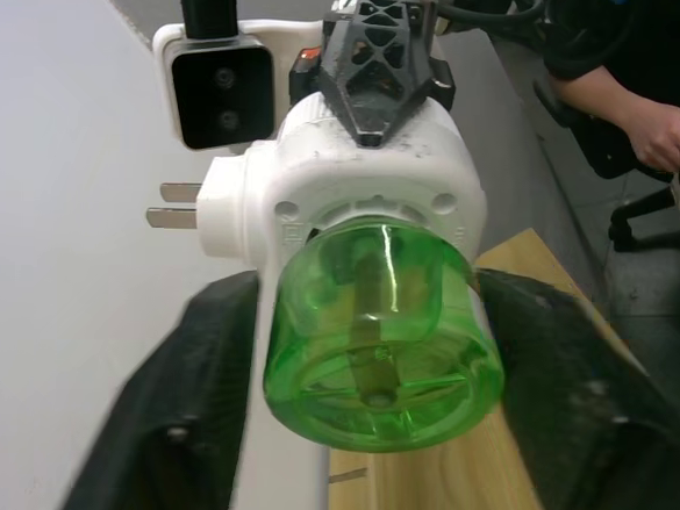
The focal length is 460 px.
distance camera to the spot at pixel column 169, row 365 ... 2.6 inches
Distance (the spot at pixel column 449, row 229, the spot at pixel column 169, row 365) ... 2.7 inches
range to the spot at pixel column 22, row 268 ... 13.8 inches
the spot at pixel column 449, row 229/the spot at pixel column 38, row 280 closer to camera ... the spot at pixel column 449, row 229
